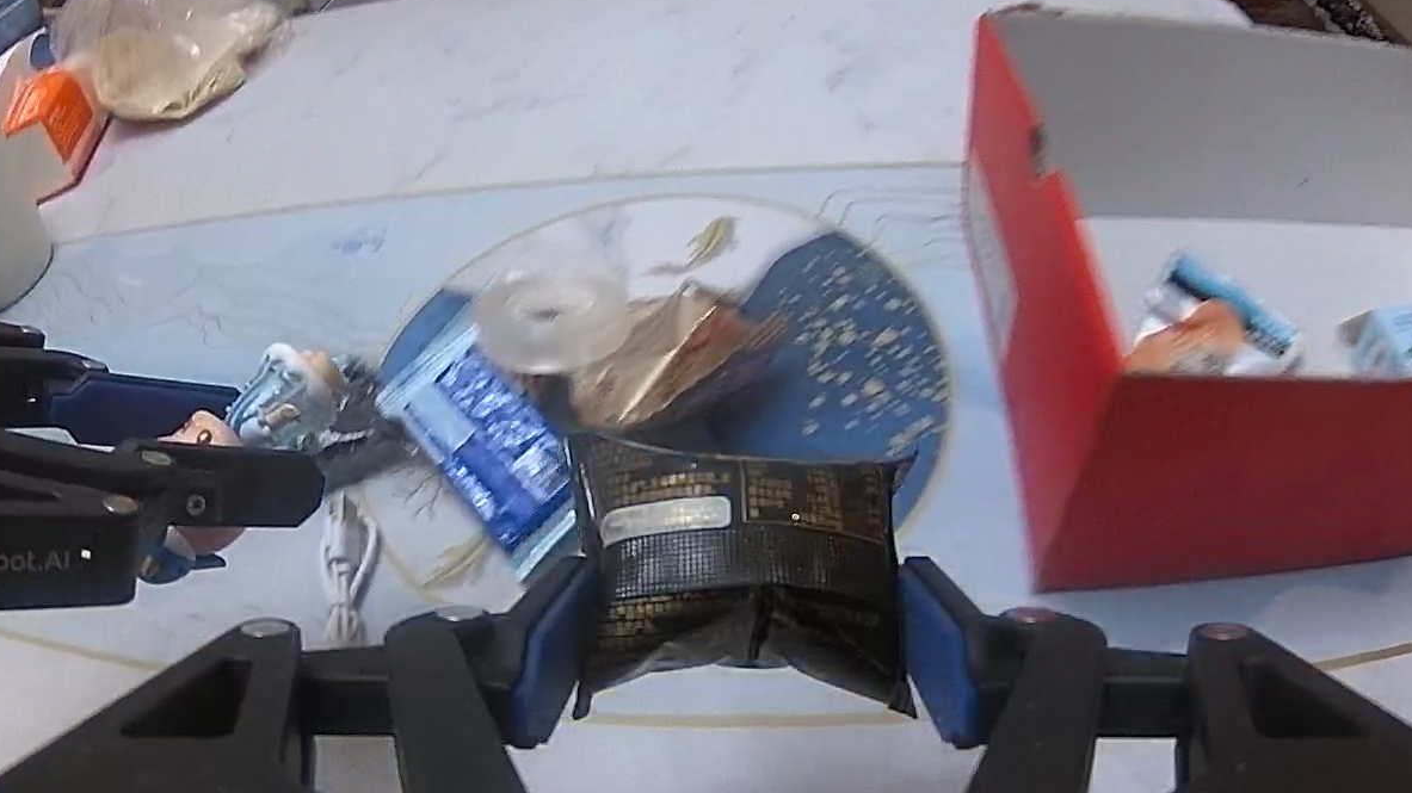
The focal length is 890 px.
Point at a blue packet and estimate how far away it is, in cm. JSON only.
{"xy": [486, 438], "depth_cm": 29.7}
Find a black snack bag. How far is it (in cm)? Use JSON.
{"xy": [725, 562], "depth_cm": 12.3}
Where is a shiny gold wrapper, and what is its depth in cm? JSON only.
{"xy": [685, 335], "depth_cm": 29.9}
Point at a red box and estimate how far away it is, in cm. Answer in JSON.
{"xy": [1342, 174], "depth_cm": 35.3}
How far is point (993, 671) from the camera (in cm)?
9.2
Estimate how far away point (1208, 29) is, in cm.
31.4
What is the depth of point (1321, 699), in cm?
7.1
